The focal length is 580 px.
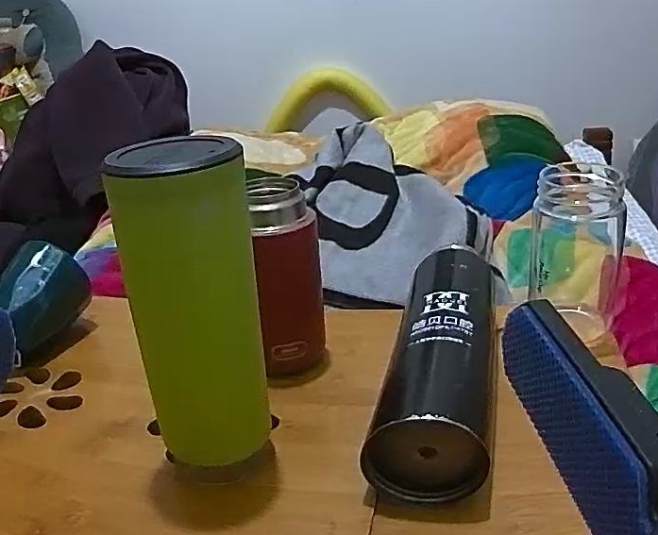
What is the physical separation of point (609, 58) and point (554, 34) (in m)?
0.21

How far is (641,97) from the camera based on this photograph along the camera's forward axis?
1729 millimetres

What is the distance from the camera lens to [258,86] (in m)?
1.89

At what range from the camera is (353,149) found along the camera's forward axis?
77.1cm

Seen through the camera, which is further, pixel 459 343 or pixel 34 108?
pixel 34 108

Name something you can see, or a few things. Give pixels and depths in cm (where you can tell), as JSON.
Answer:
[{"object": "black flask", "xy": [431, 381], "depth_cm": 28.6}, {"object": "red mug", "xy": [286, 282], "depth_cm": 37.3}, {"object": "clear glass jar", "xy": [578, 243]}, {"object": "colourful quilt", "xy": [503, 167], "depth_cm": 93.1}, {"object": "dark teal cup", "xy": [41, 294], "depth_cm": 41.2}]

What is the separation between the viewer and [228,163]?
0.24 metres

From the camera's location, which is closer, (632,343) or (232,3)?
(632,343)

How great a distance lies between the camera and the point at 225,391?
0.28 m

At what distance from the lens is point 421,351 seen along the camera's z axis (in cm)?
31.2

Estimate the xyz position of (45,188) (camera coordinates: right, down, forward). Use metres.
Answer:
(-0.560, -0.142, 1.057)

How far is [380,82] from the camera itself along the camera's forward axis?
6.007 feet

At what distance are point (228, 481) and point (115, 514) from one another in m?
0.07

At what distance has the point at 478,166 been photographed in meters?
0.96

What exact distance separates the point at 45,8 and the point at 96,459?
1925 millimetres

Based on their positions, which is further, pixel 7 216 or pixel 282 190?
pixel 7 216

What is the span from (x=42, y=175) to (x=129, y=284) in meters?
0.94

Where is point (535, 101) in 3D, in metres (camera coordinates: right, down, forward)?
(0.694, -0.515, 1.790)
